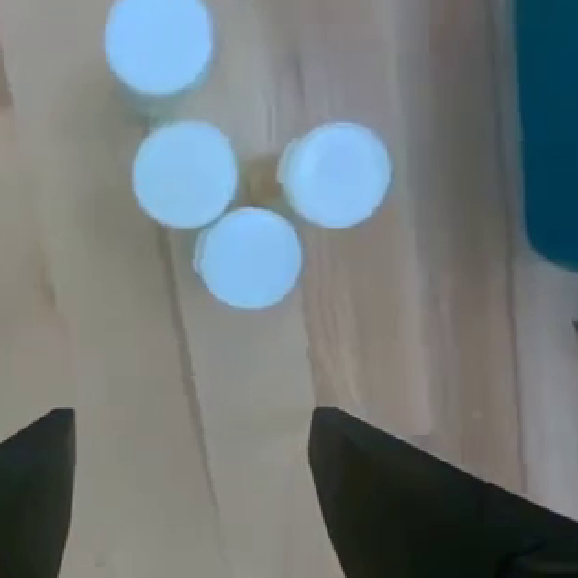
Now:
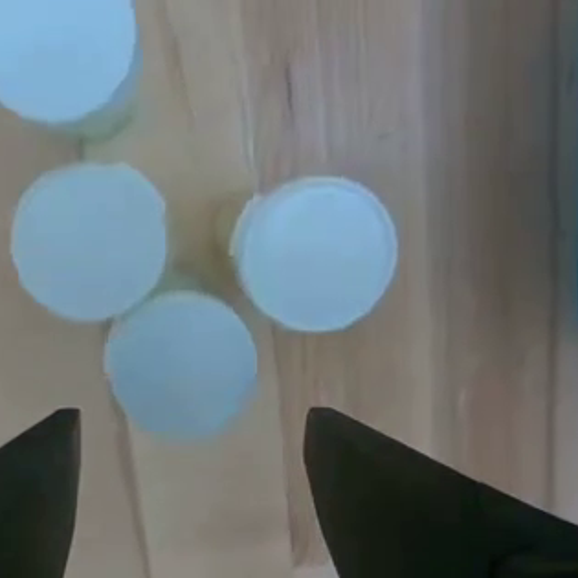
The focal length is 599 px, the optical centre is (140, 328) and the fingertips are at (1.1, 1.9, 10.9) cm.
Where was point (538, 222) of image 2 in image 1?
[490, 165]
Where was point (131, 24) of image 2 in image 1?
[205, 20]
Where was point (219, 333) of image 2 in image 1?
[274, 235]
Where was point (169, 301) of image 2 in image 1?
[241, 211]
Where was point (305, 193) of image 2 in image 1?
[329, 133]
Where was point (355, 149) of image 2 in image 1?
[350, 114]
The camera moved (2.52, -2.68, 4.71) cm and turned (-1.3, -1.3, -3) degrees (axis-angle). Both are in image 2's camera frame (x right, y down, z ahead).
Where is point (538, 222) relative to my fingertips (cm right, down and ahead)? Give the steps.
Match in image 1: (490, 165)
Lens distortion: small
Without the rotation = (490, 165) rotated by (1.3, 1.3, 3) degrees = (519, 167)
Shift in y = 167 - 222 = -55 px
Pixels from centre = 167 - 328 = -161 px
Depth = (focal length * move down - pixels from centre * move ahead) / shift = (599 * (-2.68) - (-161) * 4.71) / (-55) = (-1605.32 - (-758.31)) / (-55) = -847.01 / (-55) = 15.4 cm
Right of the camera = (x - centre x) * depth / focal length = (538 - 140) * 15.4 / 599 = 10.2 cm
Down from the camera = (y - centre y) * depth / focal length = (222 - 328) * 15.4 / 599 = -2.7 cm
Offset = (right, down, depth) - fingertips = (10.2, -2.7, 15.4) - (1.1, 1.9, 10.9) = (9.1, -4.6, 4.5) cm
Would the fingertips close on that exact spot? no
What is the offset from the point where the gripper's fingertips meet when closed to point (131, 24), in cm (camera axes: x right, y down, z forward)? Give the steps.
Match in image 1: (205, 20)
Lens distortion: small
Without the rotation = (205, 20) rotated by (1.3, 1.3, 3) degrees = (236, 6)
Shift in x = 236 - 131 = 105 px
Pixels from centre = 236 - 140 = 96 px
Depth = (focal length * move right - pixels from centre * move ahead) / shift = (599 * 2.52 - 96 * 4.71) / 105 = (1509.48 - 452.16) / 105 = 1057.32 / 105 = 10.1 cm
Right of the camera = (x - centre x) * depth / focal length = (131 - 140) * 10.1 / 599 = -0.2 cm
Down from the camera = (y - centre y) * depth / focal length = (24 - 328) * 10.1 / 599 = -5.1 cm
Offset = (right, down, depth) - fingertips = (-0.2, -5.1, 10.1) - (1.1, 1.9, 10.9) = (-1.3, -7.0, -0.8) cm
Would the fingertips close on that exact spot? no
